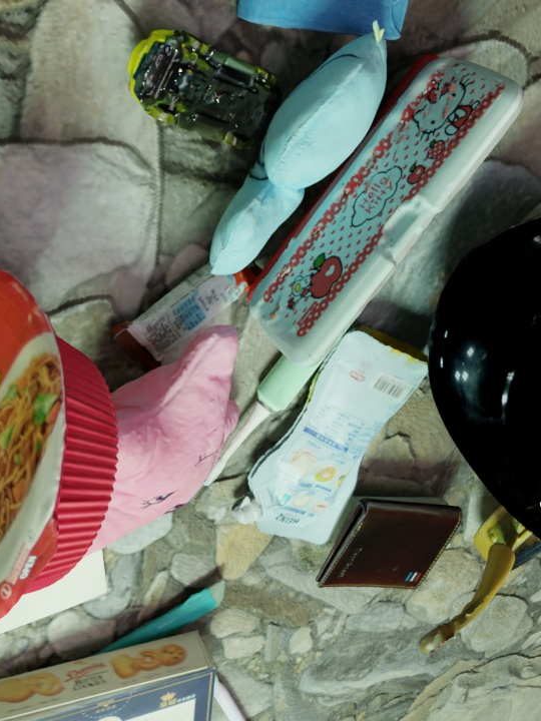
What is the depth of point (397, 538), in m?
0.81
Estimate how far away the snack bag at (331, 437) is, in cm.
72.9
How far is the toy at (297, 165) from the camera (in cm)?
53.9
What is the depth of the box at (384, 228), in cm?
57.1
